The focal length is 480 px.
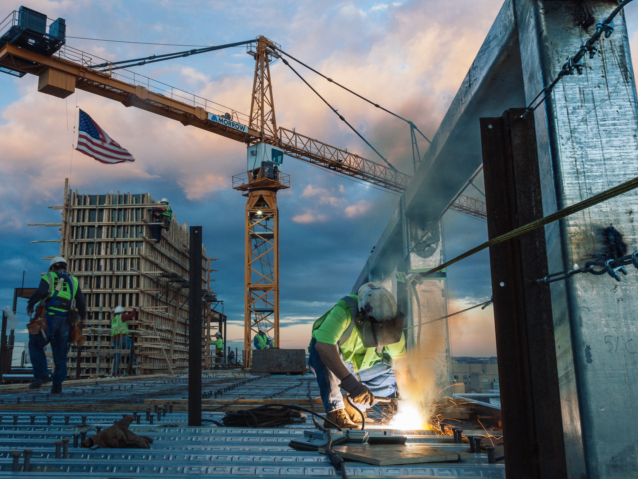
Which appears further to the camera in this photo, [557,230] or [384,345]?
[384,345]

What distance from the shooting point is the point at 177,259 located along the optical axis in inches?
936

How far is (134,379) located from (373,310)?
28.6ft

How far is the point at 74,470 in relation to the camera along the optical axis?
2.23m

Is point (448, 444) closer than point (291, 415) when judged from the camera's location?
Yes

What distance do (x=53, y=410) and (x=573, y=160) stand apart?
477 cm

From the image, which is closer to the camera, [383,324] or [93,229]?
[383,324]

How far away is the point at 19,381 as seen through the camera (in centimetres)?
1127

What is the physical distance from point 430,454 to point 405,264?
15.5 ft

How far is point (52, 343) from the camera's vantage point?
273 inches

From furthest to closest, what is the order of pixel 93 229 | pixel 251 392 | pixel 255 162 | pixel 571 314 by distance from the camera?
pixel 255 162
pixel 93 229
pixel 251 392
pixel 571 314

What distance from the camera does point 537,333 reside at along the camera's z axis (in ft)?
7.03

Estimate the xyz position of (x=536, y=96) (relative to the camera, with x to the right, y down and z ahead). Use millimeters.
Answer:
(1075, -707, 2449)

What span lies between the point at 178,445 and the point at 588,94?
2.91m

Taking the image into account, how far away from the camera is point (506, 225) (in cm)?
230

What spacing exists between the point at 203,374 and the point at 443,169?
10.5m

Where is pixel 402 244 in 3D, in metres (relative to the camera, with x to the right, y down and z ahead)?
(1.28, 0.07, 7.48)

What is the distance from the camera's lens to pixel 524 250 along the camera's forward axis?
2231 mm

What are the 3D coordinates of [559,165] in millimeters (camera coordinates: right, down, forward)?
(1137, -348, 2336)

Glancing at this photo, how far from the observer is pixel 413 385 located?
484 cm

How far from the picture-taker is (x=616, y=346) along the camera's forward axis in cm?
214

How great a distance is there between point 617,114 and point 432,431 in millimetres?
2410

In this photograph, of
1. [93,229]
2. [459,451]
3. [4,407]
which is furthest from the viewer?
[93,229]
